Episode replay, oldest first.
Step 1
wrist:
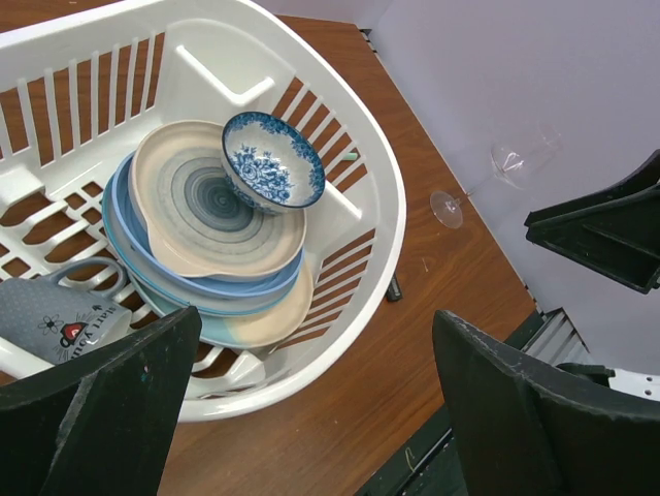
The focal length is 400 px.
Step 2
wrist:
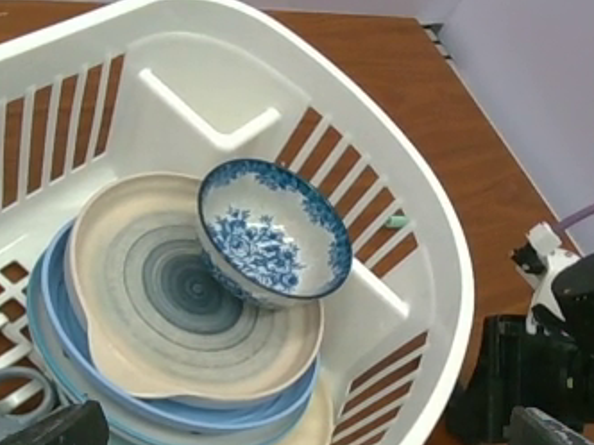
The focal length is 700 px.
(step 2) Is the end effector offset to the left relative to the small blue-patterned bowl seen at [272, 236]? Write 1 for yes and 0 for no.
0
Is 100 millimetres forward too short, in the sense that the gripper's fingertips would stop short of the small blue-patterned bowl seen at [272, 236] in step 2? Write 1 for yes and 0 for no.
1
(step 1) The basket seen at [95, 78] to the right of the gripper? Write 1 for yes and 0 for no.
0
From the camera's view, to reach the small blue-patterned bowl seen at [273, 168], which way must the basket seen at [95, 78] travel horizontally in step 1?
right
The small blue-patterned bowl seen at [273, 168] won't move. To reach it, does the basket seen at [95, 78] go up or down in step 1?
down
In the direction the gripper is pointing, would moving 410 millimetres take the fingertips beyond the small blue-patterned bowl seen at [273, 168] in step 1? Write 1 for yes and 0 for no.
1
